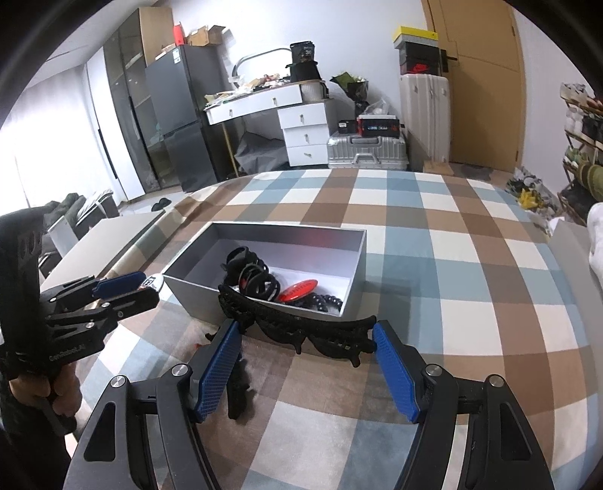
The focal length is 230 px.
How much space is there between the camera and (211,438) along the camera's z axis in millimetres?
135

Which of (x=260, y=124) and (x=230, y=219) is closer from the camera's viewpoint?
(x=230, y=219)

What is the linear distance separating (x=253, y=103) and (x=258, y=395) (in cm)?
176.6

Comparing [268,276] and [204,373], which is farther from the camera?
[268,276]

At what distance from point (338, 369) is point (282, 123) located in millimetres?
1678

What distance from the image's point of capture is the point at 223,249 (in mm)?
282

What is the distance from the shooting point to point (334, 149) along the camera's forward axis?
1.28 m

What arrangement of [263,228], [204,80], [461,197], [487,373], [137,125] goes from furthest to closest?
[137,125]
[204,80]
[461,197]
[263,228]
[487,373]

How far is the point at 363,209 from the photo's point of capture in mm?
361

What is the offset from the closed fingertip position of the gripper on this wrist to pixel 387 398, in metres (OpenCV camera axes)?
(0.059, 0.067, 0.019)

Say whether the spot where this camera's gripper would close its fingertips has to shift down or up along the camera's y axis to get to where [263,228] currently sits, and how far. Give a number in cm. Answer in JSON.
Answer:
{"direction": "up", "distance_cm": 7.2}

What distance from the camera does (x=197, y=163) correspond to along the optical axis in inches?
70.96

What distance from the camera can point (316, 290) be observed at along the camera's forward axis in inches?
9.50

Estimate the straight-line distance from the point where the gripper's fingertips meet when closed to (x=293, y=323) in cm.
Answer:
1.8

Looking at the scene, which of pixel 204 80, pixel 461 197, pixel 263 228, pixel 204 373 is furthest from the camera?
pixel 204 80

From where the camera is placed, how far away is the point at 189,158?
5.825 ft

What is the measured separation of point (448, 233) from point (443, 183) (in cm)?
19.3

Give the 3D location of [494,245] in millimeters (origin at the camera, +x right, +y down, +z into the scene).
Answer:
(261, -23, 249)

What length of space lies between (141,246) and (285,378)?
1.133 ft

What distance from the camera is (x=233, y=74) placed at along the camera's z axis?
1.50 meters

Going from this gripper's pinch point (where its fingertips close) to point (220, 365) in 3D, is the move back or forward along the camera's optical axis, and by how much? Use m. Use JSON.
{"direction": "back", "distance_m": 0.047}

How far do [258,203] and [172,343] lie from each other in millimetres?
307

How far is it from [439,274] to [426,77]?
1434 millimetres

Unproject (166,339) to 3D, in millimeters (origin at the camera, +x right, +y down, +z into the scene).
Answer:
(-161, 88, 218)

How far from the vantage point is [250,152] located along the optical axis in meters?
1.81

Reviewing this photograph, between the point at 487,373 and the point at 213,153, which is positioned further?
the point at 213,153

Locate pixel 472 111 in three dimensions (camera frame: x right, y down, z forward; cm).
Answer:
(136.1, -124.7, 125.9)
